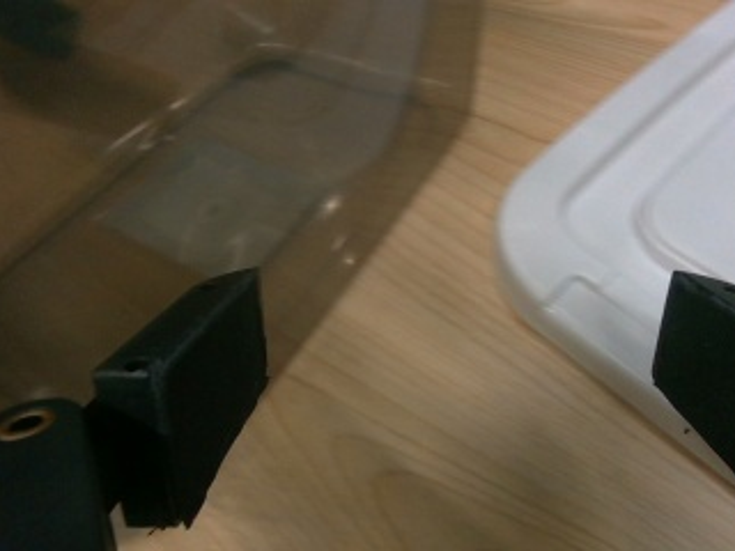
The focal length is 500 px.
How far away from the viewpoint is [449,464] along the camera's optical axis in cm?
12.3

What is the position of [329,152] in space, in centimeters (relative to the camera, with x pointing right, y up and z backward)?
(-1.4, 4.8, -19.7)

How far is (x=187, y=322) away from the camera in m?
0.072

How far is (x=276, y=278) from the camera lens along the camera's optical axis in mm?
166

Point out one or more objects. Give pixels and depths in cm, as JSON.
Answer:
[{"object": "white lid", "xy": [662, 219], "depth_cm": 14.2}]

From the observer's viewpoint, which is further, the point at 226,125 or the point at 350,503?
the point at 226,125

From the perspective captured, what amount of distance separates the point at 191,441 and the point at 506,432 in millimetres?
84

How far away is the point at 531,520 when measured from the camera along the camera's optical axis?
4.43 inches

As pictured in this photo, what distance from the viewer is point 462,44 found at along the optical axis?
22.6cm

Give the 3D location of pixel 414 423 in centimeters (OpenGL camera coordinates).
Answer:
(1.3, -3.9, -13.1)

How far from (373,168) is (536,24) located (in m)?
0.116

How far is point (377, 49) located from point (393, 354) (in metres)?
0.157

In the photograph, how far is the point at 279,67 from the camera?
23.7 cm

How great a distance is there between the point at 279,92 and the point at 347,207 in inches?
3.16

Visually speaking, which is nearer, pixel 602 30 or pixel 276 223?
pixel 276 223

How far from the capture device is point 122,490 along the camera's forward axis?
0.212 feet

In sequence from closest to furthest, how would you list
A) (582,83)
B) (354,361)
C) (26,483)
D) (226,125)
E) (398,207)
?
1. (26,483)
2. (354,361)
3. (398,207)
4. (582,83)
5. (226,125)

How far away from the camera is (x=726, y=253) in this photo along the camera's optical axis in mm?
131
